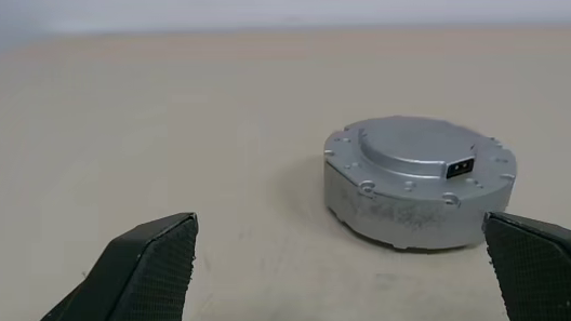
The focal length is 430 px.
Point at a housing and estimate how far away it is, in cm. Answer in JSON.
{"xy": [422, 182], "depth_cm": 18.3}
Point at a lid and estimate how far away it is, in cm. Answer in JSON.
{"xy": [419, 150], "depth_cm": 19.2}
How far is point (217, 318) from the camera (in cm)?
16.2
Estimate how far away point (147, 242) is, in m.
0.08
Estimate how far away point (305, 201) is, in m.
0.23
